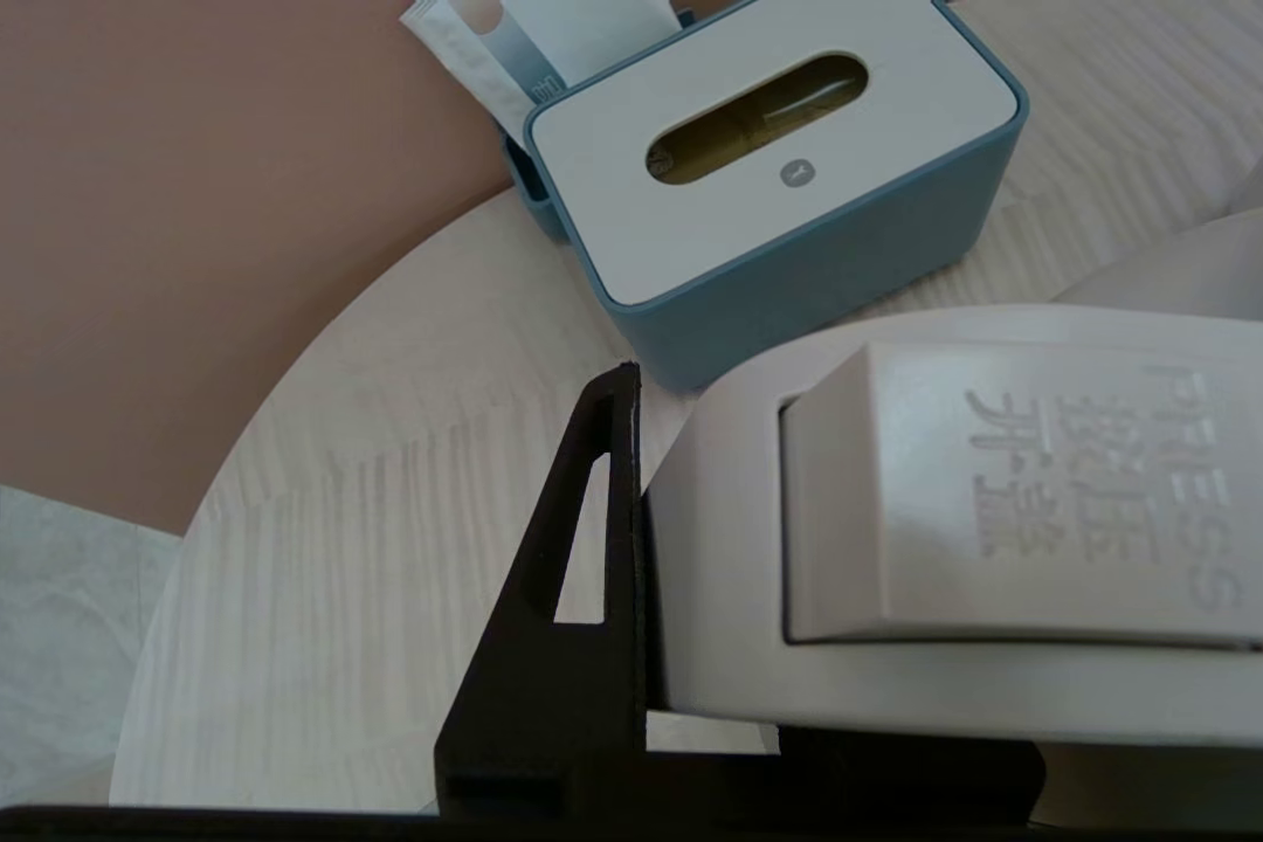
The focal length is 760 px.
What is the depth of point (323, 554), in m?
0.377
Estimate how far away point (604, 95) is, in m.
0.326
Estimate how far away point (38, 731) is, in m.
1.304
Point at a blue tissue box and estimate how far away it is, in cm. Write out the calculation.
Position in the image: (773, 187)
Edge pixels: (578, 253), (986, 48)
Apparent span = √((986 - 578)² + (253 - 48)²) = 457 px
True span ≈ 17.3 cm
Depth = focal length × true span / apparent span = 760 × 17.3 / 457 = 28.8 cm
